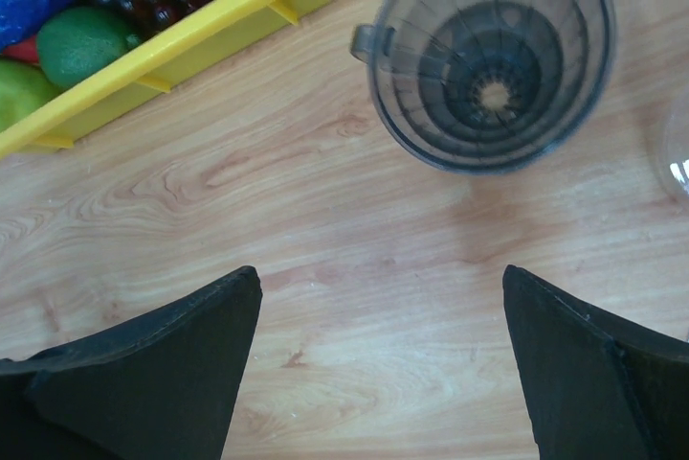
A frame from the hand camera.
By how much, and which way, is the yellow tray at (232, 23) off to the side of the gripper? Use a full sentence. With respect to the gripper tips, the lateral displacement of the yellow tray at (232, 23) is 9 centimeters left.
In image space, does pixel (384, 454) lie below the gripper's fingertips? Yes.
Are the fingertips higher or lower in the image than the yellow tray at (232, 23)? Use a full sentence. The fingertips are lower in the image.
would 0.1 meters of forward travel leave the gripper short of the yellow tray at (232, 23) yes
